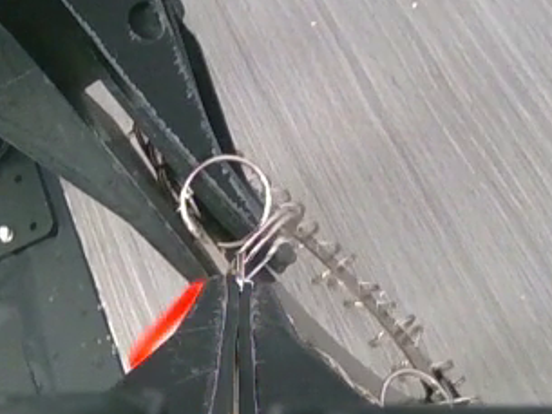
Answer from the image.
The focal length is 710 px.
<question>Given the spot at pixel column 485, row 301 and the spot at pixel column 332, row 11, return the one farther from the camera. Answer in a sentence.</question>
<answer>Ranking the spot at pixel column 485, row 301 and the spot at pixel column 332, row 11 by depth, the farther comes out as the spot at pixel column 332, row 11.</answer>
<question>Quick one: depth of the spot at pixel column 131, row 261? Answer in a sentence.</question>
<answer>In camera coordinates, the spot at pixel column 131, row 261 has a depth of 480 millimetres.</answer>
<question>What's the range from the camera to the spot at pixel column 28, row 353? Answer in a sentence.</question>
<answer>The spot at pixel column 28, row 353 has a depth from the camera of 471 millimetres.</answer>
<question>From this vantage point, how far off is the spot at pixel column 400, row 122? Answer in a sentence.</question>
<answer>From the lens, the spot at pixel column 400, row 122 is about 478 millimetres away.</answer>
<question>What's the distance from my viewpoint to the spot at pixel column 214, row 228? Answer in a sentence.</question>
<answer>The distance from the camera to the spot at pixel column 214, row 228 is 181 millimetres.</answer>
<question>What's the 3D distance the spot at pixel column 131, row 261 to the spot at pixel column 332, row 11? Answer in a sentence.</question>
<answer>The spot at pixel column 131, row 261 and the spot at pixel column 332, row 11 are 227 millimetres apart.</answer>
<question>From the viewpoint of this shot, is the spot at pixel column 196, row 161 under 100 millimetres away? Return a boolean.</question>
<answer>false</answer>
